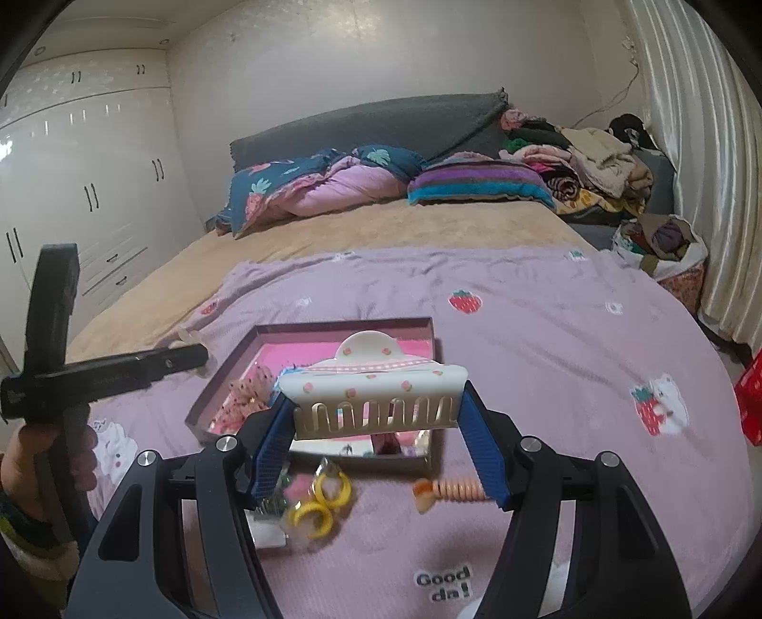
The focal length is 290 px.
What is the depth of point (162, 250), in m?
2.061
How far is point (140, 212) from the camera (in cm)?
177.2
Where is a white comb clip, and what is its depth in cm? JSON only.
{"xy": [374, 387], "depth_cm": 10.8}
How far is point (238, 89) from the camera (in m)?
1.772
